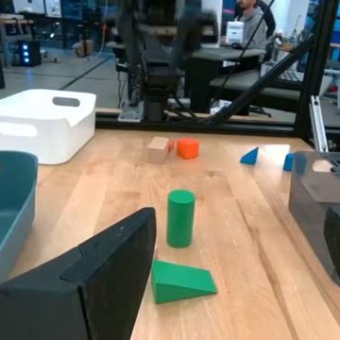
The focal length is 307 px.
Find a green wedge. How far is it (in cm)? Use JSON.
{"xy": [182, 278], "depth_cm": 28.4}
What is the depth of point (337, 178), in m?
0.456
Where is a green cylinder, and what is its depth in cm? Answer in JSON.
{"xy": [180, 217], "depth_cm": 32.7}
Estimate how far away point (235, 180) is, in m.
0.514
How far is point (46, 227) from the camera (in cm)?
35.4
